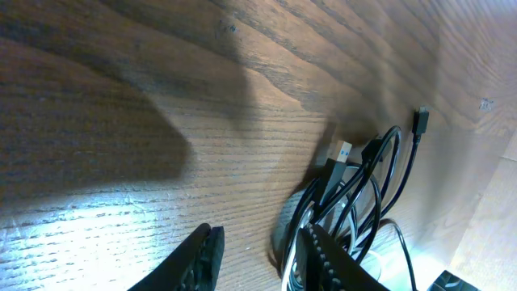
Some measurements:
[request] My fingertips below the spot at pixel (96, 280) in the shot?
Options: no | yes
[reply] no
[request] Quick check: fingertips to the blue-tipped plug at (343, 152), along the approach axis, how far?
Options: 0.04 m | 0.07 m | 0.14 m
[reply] 0.07 m
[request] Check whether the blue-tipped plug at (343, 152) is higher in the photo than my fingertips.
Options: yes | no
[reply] yes
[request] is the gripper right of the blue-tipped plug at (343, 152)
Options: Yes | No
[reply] No
